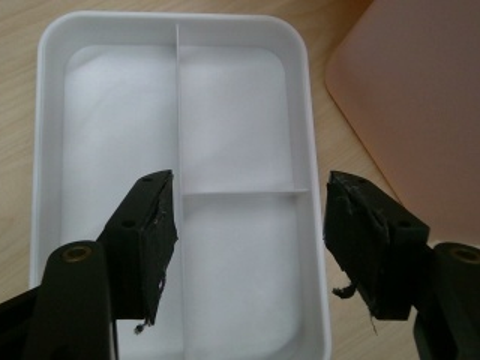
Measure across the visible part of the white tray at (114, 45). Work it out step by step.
Real size ≈ 16.0 cm
Edges: (33, 185), (318, 185)
Size in pixels = 318 − 33 = 285 px
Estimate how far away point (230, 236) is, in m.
0.208
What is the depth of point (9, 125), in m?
0.201
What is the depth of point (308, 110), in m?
0.201
